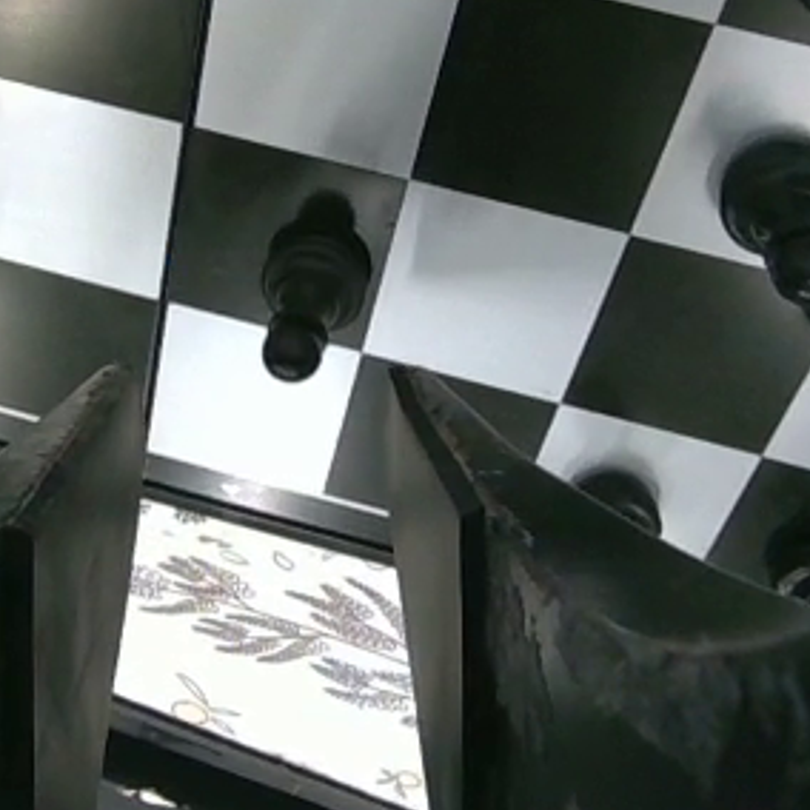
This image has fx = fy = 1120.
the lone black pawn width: 1.5 centimetres
